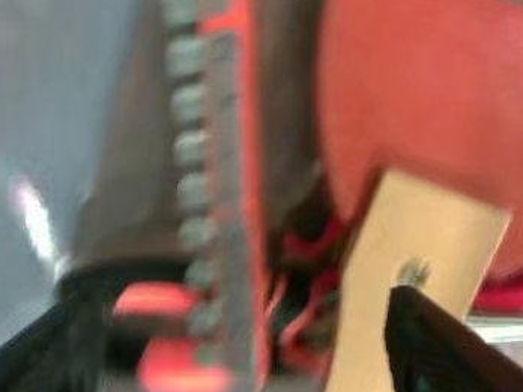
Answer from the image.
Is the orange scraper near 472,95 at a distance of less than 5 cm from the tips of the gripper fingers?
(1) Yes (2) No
2
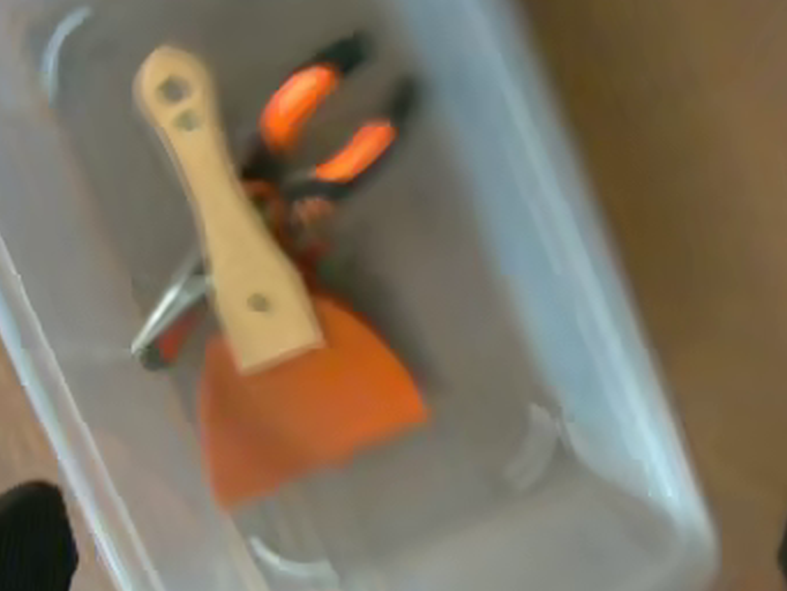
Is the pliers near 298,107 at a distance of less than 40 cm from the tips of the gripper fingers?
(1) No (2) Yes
2
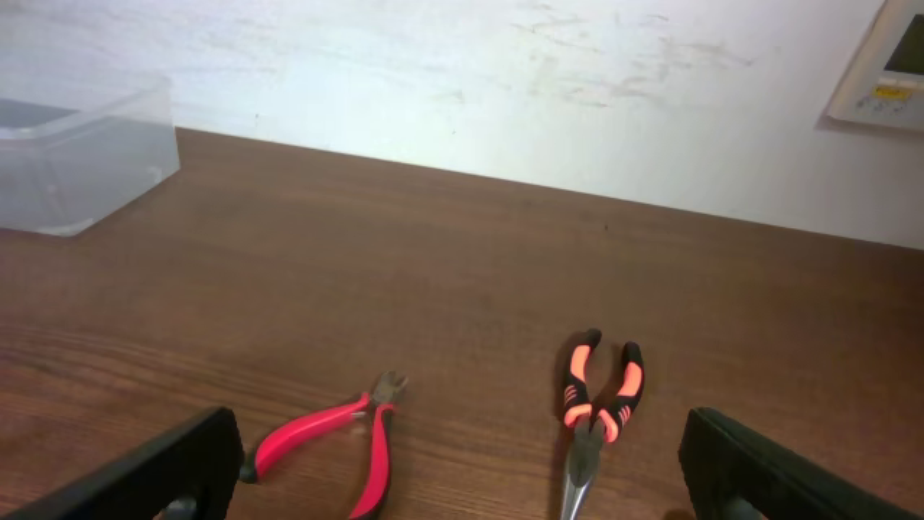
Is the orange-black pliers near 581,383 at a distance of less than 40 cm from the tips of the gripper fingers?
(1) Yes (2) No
1
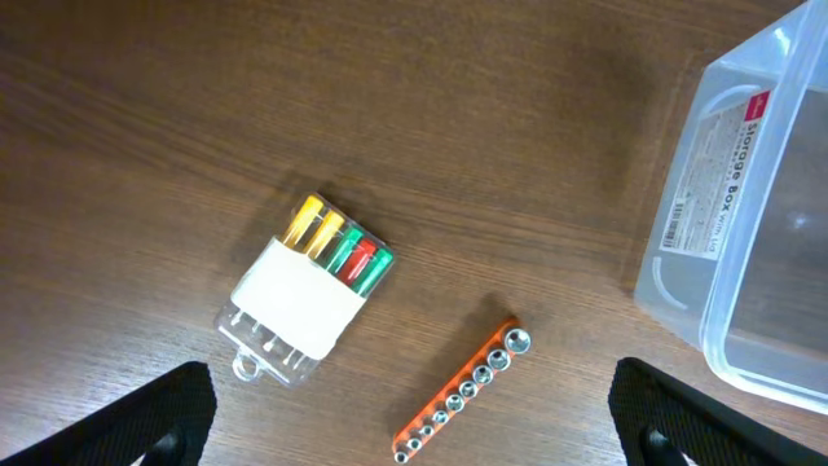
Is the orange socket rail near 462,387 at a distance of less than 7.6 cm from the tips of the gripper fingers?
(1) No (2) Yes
1
